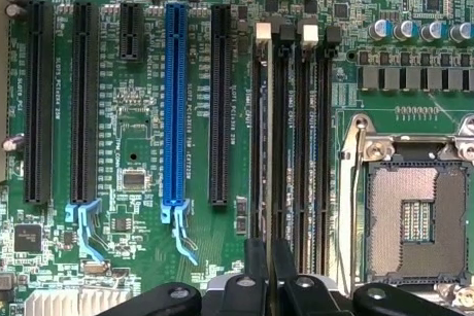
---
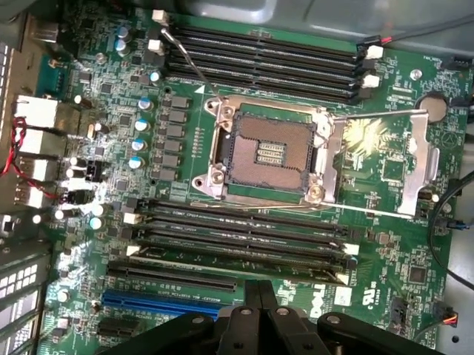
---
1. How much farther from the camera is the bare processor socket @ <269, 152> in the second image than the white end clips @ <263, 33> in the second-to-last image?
0.037 m.
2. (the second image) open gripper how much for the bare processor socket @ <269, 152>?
Around 0.057 m.
